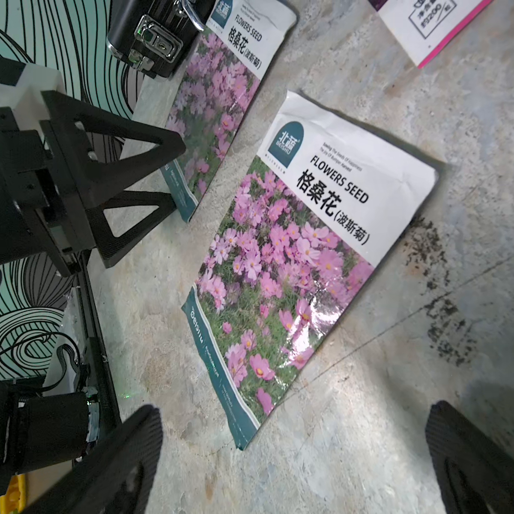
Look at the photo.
Query: I need the offset from my fingertips to the purple-pink packet @ (291, 267) along my own left/right, up/down and forward/back axes. Measure in cm.
Result: right: 0.2, up: 1.2, forward: 7.5
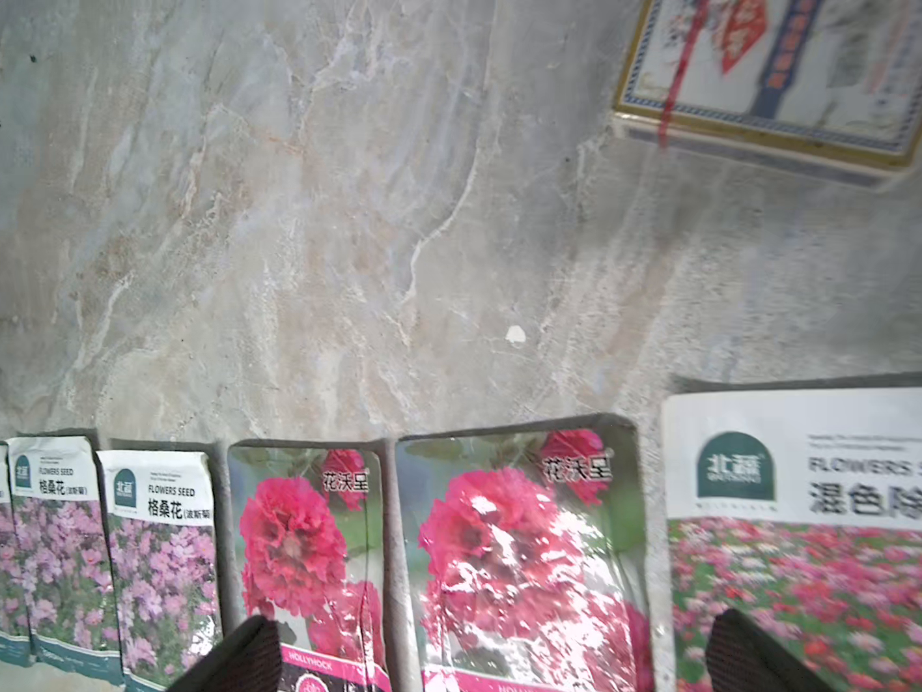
Query: I need the offset from my fingertips to the red-and-white card box @ (794, 80) along my own left/right, up/down and forward/back axes. Measure in cm.
Result: right: 9.6, up: 10.7, forward: 9.9
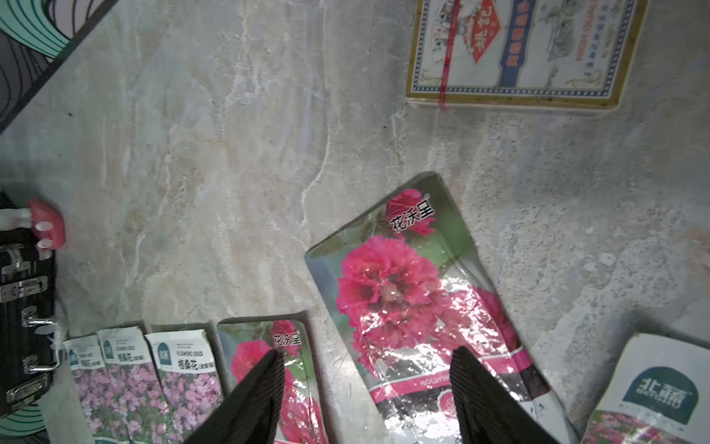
Query: I need the offset from my fingertips to the card box @ (518, 49) along my own left/right, up/down and forward/back axes. Measure in cm.
Result: right: 7.2, up: 10.2, forward: 7.3
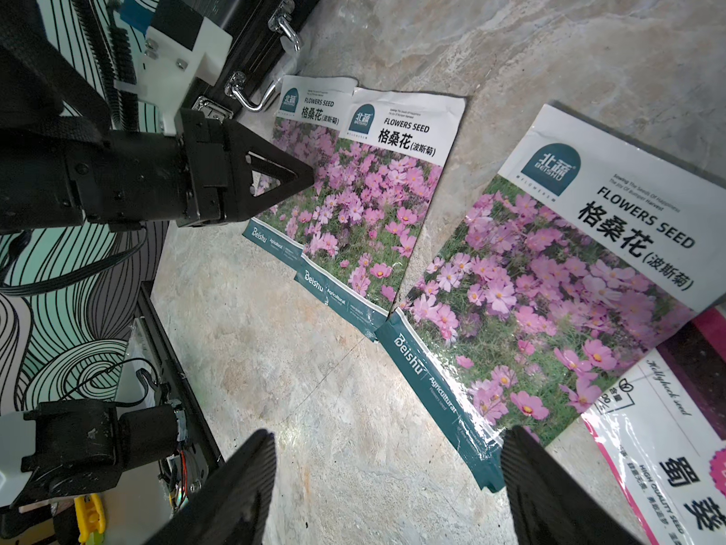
Query: I need the offset from my fingertips to the magenta hollyhock packet @ (714, 448) along my own left/right, up/down and forward/back axes. Measure in cm.
Result: right: 13.4, down: 2.6, forward: 1.8
